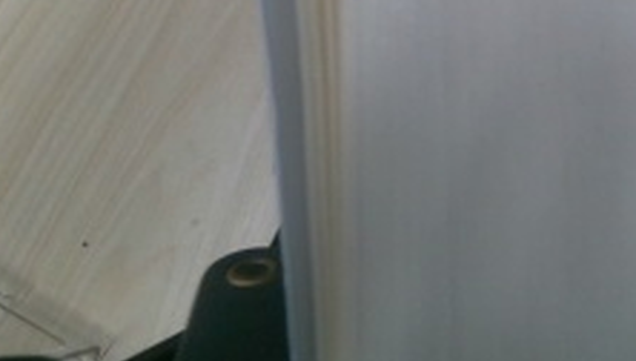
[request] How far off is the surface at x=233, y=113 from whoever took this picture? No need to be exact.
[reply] It's roughly 12 in from the lens.
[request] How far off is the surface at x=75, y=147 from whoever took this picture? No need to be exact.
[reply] It's roughly 12 in from the lens.
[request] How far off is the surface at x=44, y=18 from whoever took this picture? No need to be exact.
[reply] It's roughly 13 in from the lens.
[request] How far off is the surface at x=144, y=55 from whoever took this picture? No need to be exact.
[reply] It's roughly 12 in from the lens.
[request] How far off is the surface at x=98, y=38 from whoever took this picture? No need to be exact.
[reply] It's roughly 12 in from the lens.
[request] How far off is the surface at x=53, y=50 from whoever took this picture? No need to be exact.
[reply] It's roughly 12 in from the lens.
